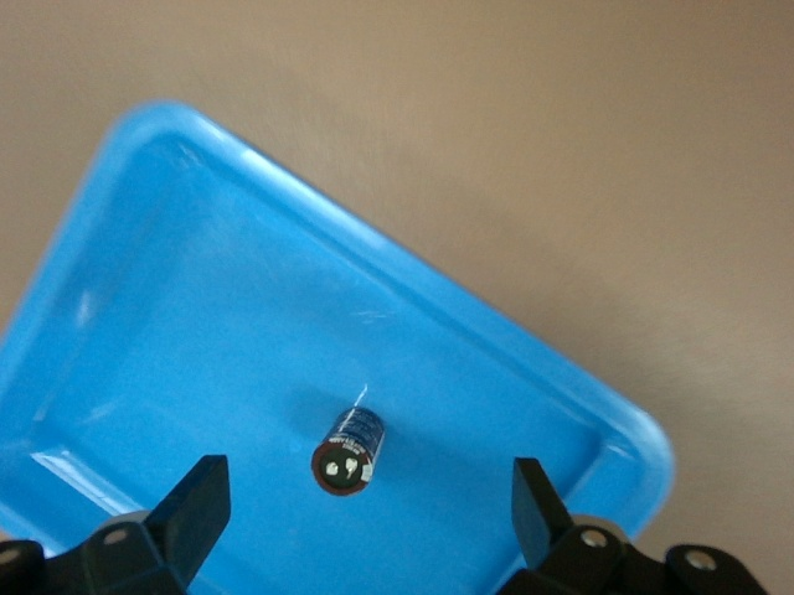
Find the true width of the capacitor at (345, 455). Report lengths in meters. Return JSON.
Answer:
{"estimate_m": 0.03}
